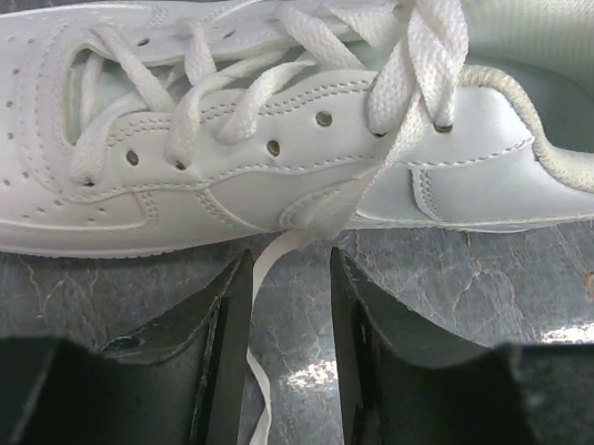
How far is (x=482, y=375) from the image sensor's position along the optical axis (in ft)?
0.12

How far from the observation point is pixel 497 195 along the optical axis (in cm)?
11.1

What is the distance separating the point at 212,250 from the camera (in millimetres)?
189

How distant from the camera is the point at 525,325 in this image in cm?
21.1

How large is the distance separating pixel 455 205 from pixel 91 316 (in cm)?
14.8

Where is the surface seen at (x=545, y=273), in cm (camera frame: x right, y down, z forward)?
(12.3, 2.5, 21.5)

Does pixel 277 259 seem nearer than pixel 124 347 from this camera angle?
No

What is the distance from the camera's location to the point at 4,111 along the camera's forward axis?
11.9 cm

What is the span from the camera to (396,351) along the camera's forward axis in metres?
0.07

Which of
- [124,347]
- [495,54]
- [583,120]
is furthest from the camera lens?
[583,120]

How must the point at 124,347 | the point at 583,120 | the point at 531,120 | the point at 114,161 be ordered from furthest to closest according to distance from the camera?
the point at 583,120
the point at 114,161
the point at 531,120
the point at 124,347

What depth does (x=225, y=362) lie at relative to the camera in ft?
0.29

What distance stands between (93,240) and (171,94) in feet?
0.19

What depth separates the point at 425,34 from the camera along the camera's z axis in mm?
87

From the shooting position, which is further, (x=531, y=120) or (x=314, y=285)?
(x=314, y=285)

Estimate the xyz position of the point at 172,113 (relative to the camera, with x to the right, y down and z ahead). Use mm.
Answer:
(-31, -27, 106)

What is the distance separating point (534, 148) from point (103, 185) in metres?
0.11

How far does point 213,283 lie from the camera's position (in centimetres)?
11.5

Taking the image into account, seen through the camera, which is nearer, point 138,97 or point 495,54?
point 138,97

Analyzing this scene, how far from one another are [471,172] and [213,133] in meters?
0.06

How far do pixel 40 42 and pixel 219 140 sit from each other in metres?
0.07

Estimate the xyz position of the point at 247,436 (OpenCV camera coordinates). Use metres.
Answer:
(-0.021, 0.090, 0.186)

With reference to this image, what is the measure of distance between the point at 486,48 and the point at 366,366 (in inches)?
4.64
